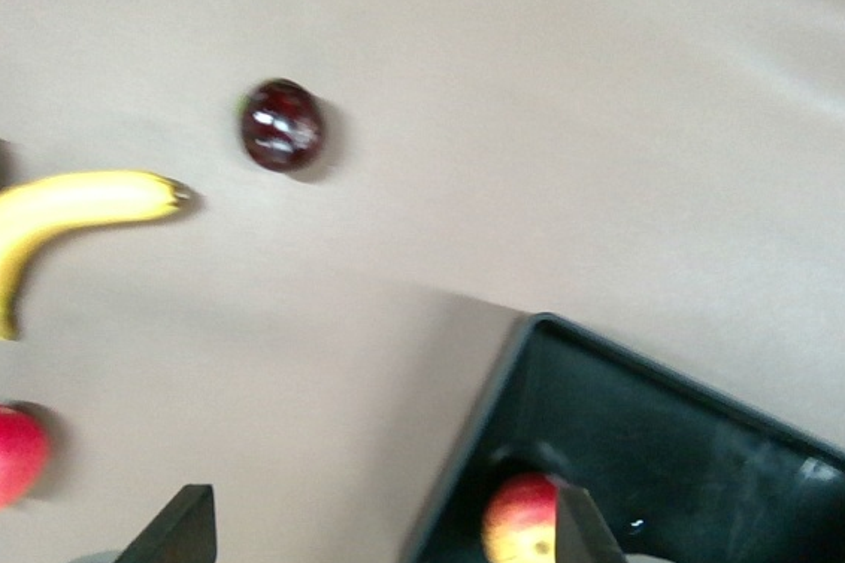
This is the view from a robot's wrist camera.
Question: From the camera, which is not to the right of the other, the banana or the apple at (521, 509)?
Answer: The banana

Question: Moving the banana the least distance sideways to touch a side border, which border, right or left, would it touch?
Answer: Left

